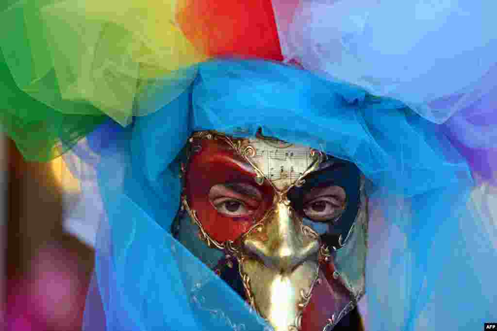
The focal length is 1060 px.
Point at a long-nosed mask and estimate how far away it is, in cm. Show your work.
Location: (277, 226)
Opposite edges: (192, 137), (353, 307)
Size in pixels = sqrt((353 - 192)^2 + (307 - 137)^2) = 234 px
True size ≈ 16.8 cm
Distance from the camera = focal length * true size / size in pixels = 1060 * 16.8 / 234 = 76.1 cm
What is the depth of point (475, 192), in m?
0.777
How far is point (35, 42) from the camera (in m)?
0.700
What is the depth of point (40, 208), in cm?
101.5
